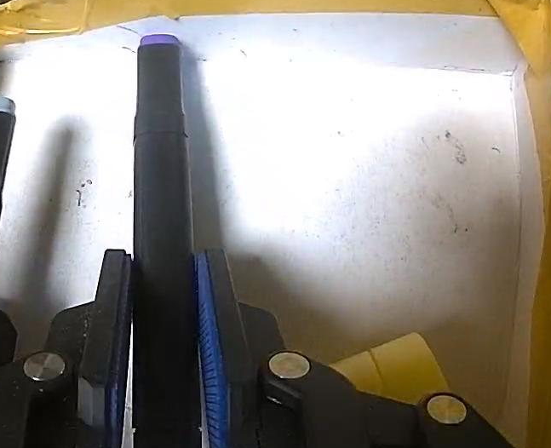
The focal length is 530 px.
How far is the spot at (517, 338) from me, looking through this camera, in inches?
4.9 in.
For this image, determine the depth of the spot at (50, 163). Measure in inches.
6.0 in.
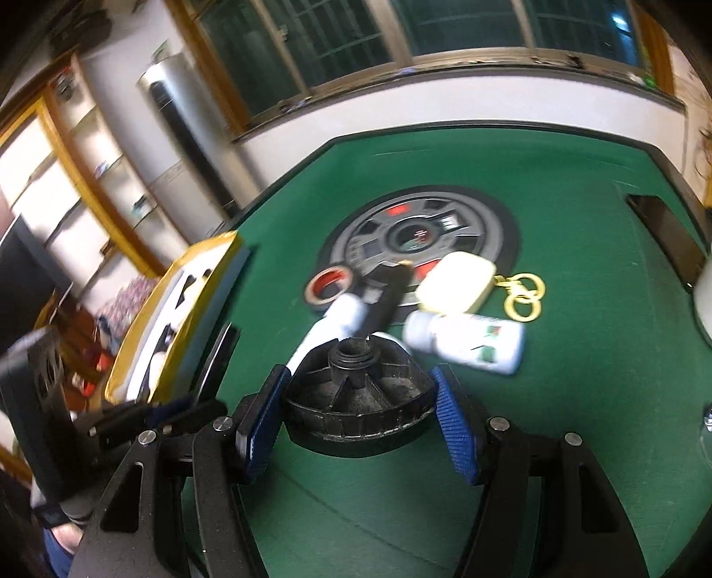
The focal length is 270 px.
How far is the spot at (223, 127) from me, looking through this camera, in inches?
56.3 in.
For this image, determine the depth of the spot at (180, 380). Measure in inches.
9.6 in.
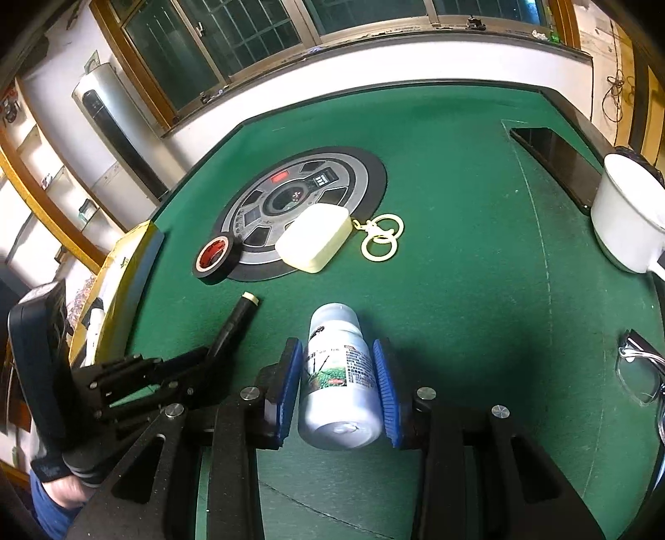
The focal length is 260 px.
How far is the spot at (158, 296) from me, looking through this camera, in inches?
10.9 in.
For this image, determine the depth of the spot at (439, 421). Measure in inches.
2.5 in.
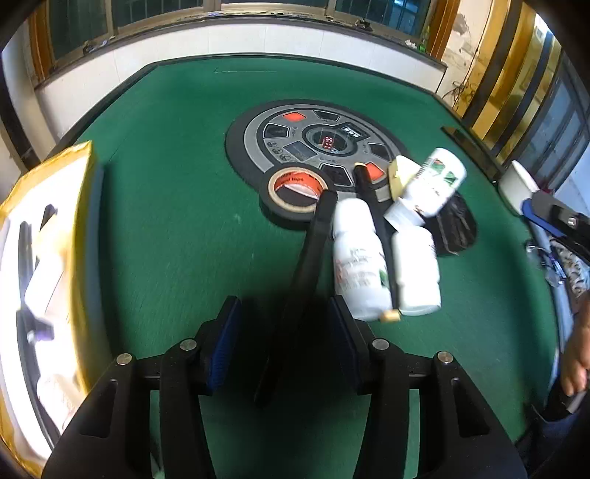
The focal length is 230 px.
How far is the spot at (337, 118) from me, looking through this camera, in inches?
10.4 in.
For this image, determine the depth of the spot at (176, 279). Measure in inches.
5.5 in.
